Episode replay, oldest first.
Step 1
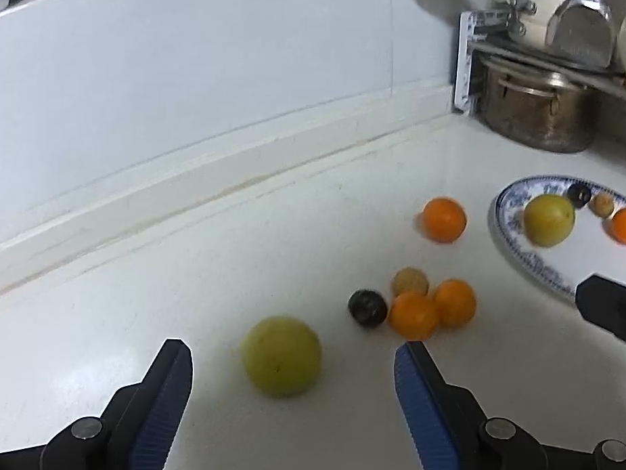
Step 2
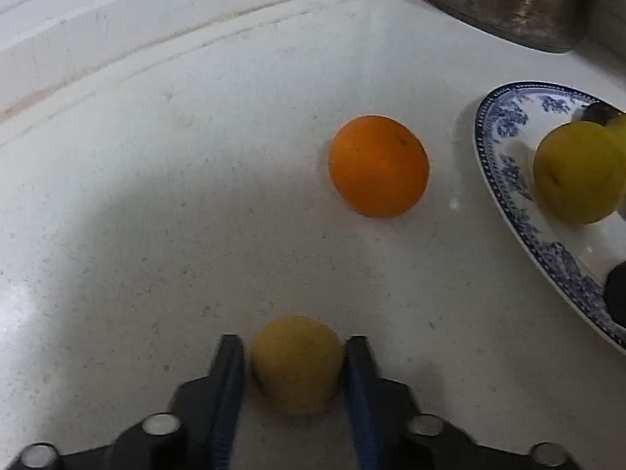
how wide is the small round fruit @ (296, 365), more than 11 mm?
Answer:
Yes.
